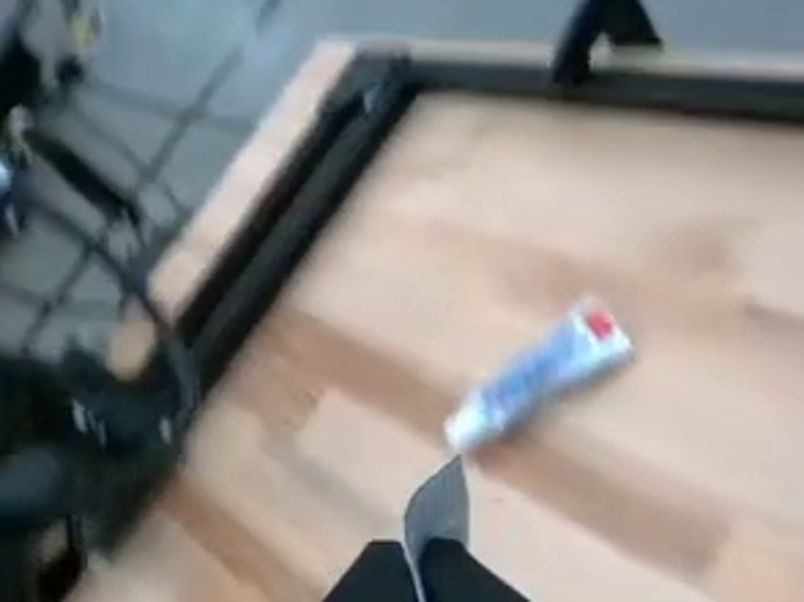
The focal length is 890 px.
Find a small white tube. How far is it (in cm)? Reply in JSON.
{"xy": [586, 348], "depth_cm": 44.5}
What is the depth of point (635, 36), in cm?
54.0
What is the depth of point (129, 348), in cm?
73.3
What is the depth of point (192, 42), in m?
3.312
